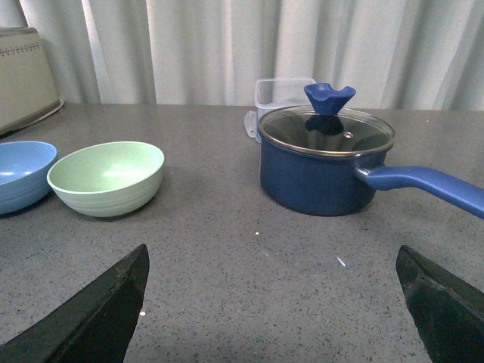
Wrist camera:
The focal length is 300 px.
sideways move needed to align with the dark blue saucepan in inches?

right by 3.2 inches

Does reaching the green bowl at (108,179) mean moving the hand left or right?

left

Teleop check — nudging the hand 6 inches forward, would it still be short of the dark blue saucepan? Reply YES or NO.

YES

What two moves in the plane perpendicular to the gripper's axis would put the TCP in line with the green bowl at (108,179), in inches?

left by 7.8 inches; down by 5.3 inches

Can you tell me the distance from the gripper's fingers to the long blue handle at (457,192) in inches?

about 8.9 inches

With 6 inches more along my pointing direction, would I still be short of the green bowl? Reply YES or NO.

YES

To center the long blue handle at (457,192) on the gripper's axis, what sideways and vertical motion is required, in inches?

right by 6.7 inches; down by 2.3 inches

